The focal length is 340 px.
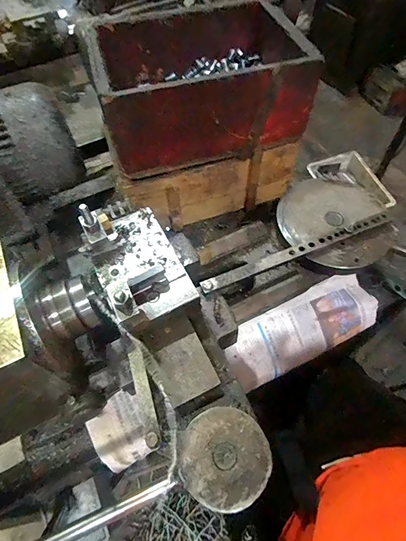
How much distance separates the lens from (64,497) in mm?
554

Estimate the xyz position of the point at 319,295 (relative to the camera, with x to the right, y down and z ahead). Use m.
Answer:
(0.214, 0.046, 0.625)

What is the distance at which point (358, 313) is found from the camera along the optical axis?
63.8 cm

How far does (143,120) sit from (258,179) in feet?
0.910

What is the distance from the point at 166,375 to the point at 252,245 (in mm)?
272

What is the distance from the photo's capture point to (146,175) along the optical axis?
1.994 feet

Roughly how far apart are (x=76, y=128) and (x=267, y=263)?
2.571 ft

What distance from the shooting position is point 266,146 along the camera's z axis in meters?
0.637

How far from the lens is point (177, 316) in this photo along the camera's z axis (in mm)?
486

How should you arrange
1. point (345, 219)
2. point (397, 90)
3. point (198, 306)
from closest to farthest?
point (198, 306)
point (345, 219)
point (397, 90)

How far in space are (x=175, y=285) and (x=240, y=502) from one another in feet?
0.838

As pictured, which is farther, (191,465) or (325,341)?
(325,341)

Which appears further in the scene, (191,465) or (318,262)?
(318,262)

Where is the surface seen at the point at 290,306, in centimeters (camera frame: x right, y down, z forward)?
(15.8, 6.4, 61.6)

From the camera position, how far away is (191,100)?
0.519 meters

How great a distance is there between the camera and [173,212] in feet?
2.309

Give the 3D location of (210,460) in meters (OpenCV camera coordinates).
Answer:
(0.008, 0.211, 0.384)

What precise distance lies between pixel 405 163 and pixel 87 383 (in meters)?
1.953

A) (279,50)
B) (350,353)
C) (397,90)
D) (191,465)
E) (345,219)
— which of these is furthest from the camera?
(397,90)

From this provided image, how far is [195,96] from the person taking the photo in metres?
0.514

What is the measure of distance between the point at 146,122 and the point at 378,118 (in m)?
2.233

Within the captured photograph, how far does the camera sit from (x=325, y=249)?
0.552 metres

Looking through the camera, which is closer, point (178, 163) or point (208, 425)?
point (208, 425)
